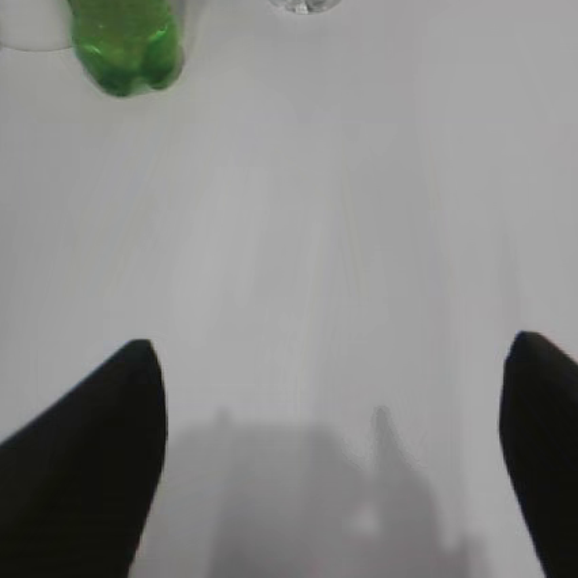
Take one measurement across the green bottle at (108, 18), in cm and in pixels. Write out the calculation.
True span: about 5.3 cm
Opposite edges: (72, 26), (169, 5)
Span in pixels = sqrt((169 - 72)^2 + (26 - 5)^2) = 99 px
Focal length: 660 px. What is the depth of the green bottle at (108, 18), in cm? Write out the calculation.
Distance = focal length * true span / span in pixels = 660 * 5.3 / 99 = 35.3 cm
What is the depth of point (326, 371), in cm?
31.7
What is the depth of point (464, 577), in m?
0.27
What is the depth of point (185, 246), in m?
0.35
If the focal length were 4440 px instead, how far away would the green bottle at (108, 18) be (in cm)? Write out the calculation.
Distance = focal length * true span / span in pixels = 4440 * 5.3 / 99 = 237.7 cm
